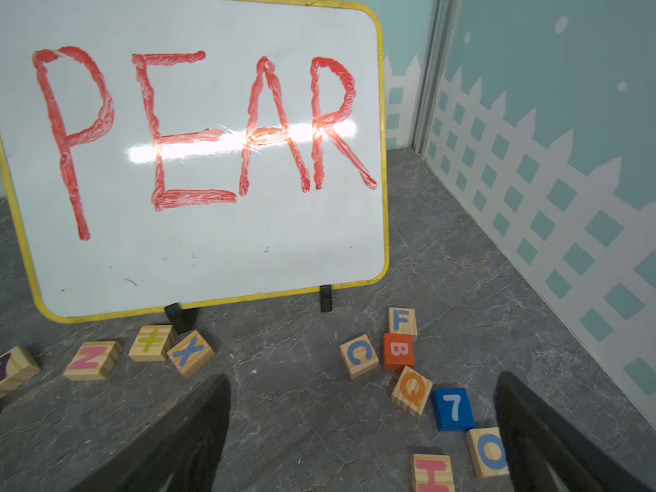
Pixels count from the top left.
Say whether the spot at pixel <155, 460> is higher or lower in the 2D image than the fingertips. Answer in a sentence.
The spot at pixel <155, 460> is lower in the 2D image.

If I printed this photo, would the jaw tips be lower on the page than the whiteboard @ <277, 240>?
Yes.

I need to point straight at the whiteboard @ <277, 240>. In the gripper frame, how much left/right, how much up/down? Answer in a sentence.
Move the gripper 9.4 cm to the left and 4.7 cm down.

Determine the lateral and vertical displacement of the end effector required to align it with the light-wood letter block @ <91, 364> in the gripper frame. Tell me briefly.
Go 25.2 cm to the left and 12.3 cm down.

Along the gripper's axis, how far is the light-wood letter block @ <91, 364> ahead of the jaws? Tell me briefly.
11.4 cm forward.

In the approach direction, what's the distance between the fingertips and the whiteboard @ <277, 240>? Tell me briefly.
Approximately 20.3 cm.

